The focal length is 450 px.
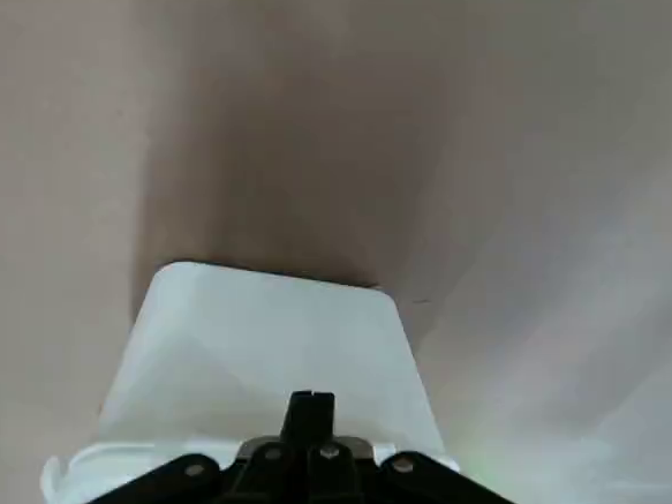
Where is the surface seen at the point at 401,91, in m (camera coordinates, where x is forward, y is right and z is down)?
(0.182, 0.027, -0.065)

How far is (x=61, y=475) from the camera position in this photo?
0.165 m

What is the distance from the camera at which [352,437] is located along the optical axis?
6.12 inches

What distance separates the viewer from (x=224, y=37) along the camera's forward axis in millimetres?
162

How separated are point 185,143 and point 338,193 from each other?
0.233ft

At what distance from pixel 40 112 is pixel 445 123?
16.3 centimetres

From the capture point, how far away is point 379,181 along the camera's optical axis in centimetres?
20.9

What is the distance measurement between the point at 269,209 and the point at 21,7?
0.377 feet

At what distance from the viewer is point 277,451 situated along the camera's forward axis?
10.9 centimetres

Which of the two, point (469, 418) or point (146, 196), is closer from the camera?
point (146, 196)

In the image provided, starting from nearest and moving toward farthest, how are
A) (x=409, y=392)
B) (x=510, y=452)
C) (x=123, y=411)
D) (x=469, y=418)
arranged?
1. (x=123, y=411)
2. (x=409, y=392)
3. (x=469, y=418)
4. (x=510, y=452)

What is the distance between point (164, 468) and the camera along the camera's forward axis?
10.3 centimetres

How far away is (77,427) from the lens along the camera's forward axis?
31.9 centimetres

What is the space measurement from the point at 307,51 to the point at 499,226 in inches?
5.24

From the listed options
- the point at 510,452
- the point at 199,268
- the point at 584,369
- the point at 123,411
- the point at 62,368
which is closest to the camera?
the point at 123,411

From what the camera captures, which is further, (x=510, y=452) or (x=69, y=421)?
(x=510, y=452)

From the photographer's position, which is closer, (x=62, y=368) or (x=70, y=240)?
(x=70, y=240)

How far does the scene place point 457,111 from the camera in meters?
0.190

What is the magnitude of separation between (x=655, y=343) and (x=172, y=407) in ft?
1.111

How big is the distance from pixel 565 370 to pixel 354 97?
0.903ft

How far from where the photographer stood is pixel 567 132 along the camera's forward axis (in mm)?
201

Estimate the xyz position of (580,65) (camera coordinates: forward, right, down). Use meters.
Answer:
(0.181, 0.100, -0.077)

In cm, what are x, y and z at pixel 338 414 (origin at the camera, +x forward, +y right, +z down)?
(17.4, 0.1, 6.4)
